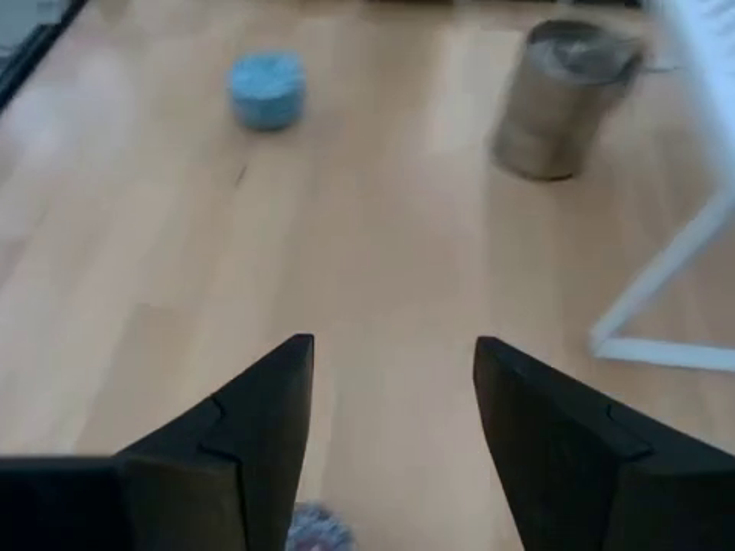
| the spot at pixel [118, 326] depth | 31 cm |
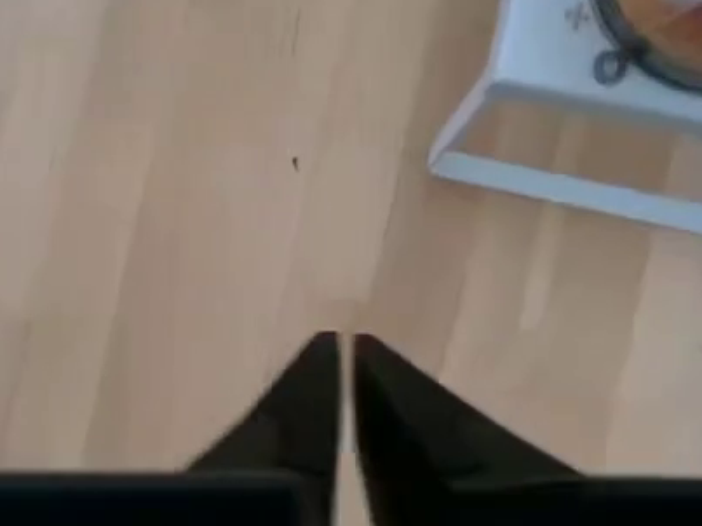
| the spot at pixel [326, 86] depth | 32 cm |
